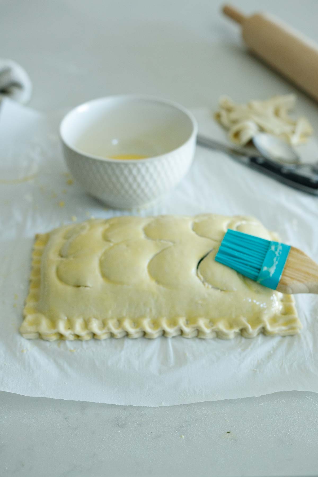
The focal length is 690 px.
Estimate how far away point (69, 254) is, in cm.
59.1
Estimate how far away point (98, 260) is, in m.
0.582
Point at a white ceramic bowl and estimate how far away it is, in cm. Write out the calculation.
Location: (124, 138)
Endpoints: (63, 149), (195, 145)
Size in pixels = √((195 − 63)² + (149 − 145)²) = 132 px
Actual size ≈ 13.5 cm
Depth = focal length × actual size ÷ size in pixels = 690 × 13.5 ÷ 132 = 70.6 cm
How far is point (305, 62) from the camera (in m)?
0.912
